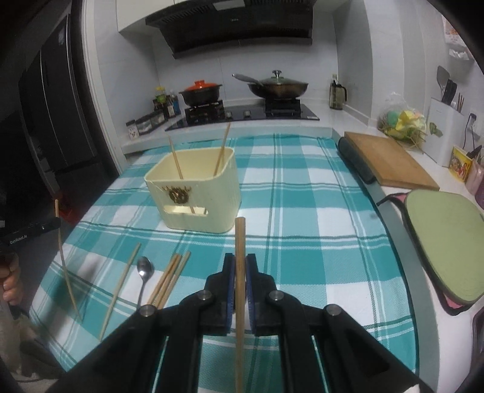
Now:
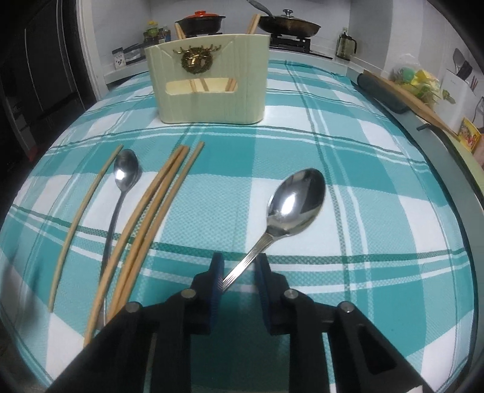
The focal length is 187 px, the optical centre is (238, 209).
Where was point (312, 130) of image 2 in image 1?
[267, 234]
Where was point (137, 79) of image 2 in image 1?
[149, 157]
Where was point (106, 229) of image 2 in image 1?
[136, 303]
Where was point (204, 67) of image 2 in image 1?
[184, 200]
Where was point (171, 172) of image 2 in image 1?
[170, 273]
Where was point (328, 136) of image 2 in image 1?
[279, 237]
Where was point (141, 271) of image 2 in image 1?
hidden
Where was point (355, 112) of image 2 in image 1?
[319, 197]
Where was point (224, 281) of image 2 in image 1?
hidden
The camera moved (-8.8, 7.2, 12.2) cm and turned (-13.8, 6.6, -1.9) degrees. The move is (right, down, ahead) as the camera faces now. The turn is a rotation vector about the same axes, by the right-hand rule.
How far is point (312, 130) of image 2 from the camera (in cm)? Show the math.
Match in image 1: (267, 234)
Lens distortion: too large to triangulate
Depth by eye ≈ 22.6 cm
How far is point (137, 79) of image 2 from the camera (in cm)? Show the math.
Match in image 1: (149, 157)
Lens distortion: too large to triangulate
Depth by eye ≈ 47.7 cm
